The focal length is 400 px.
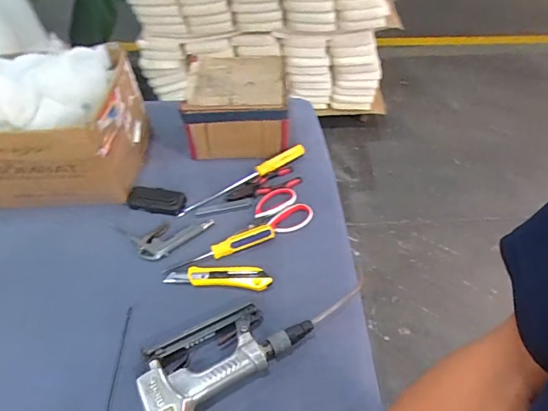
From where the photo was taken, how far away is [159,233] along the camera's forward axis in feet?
2.441

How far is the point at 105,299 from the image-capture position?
65.8 cm

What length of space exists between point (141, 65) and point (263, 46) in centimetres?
63.4

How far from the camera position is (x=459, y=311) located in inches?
57.52

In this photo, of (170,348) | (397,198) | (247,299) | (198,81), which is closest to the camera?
(170,348)

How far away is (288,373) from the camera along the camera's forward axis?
0.583 meters

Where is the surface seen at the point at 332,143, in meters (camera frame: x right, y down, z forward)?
(0.304, -0.321, 2.086)

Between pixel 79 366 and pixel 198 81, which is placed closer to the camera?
pixel 79 366

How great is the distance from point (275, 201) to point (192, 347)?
31.6cm

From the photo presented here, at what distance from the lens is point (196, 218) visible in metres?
0.767

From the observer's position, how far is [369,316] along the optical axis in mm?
1459

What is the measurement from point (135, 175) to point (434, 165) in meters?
1.535

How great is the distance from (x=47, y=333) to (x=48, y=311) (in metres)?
0.034

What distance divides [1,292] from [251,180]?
470mm

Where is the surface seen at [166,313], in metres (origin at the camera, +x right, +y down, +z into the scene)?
(-0.171, 0.172, 0.643)

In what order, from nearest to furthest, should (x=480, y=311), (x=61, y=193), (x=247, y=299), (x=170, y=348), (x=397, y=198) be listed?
(x=170, y=348), (x=247, y=299), (x=61, y=193), (x=480, y=311), (x=397, y=198)

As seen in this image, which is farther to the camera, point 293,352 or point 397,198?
point 397,198

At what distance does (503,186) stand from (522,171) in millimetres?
178

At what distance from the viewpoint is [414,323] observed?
146.1 cm

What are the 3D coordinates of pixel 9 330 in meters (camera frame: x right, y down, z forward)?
(-0.408, 0.192, 0.621)

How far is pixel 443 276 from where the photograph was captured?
1.507m

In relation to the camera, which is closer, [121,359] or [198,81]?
[121,359]

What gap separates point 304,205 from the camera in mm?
780
